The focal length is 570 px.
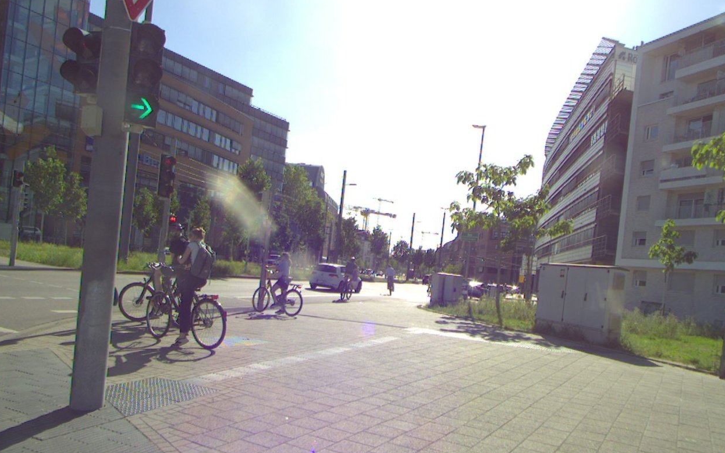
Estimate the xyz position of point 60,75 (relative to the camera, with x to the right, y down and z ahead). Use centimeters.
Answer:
(-253, -121, 497)

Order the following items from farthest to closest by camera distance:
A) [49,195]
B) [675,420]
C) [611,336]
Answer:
[49,195] → [611,336] → [675,420]

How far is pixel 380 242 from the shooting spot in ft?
217

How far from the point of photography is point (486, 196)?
21.1m

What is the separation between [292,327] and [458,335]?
393cm

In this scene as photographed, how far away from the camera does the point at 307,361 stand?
7.94 m

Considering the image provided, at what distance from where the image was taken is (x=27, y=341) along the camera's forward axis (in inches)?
308

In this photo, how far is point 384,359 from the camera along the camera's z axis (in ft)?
29.2

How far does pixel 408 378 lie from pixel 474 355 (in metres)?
3.14

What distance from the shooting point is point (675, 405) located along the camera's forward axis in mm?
7316

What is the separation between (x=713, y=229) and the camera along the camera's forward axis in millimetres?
39744

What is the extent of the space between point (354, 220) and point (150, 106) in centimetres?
5139

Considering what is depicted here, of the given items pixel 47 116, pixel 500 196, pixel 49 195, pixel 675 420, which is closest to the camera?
pixel 675 420

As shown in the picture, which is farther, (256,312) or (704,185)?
(704,185)

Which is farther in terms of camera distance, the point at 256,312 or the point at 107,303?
the point at 256,312

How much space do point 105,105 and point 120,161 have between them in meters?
0.45

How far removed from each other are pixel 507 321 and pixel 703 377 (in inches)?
340

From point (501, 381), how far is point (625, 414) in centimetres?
184

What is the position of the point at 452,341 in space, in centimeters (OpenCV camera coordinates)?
(194, 237, 1215)

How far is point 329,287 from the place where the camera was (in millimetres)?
29711

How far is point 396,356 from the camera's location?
922cm

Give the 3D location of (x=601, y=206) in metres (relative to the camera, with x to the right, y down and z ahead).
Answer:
(21.74, -1.70, 52.20)

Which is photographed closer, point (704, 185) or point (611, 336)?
point (611, 336)
